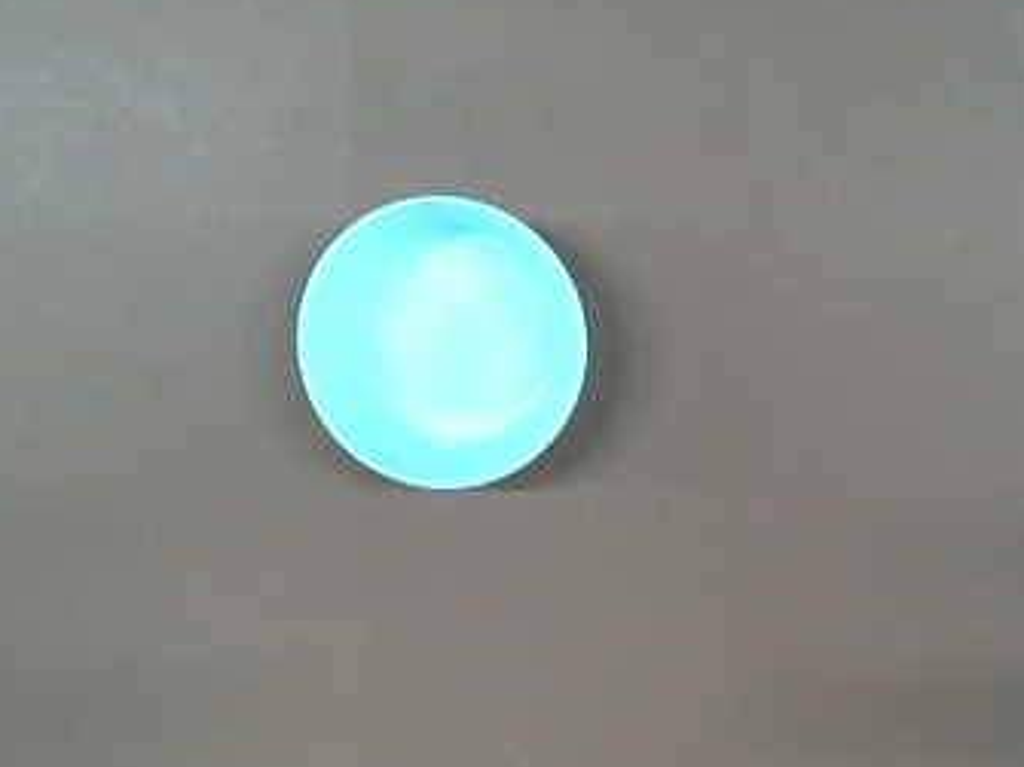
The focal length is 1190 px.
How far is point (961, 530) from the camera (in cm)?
53.7
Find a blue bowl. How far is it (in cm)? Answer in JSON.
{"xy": [444, 340], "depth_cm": 52.5}
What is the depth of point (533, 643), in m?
0.56
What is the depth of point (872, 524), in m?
0.54
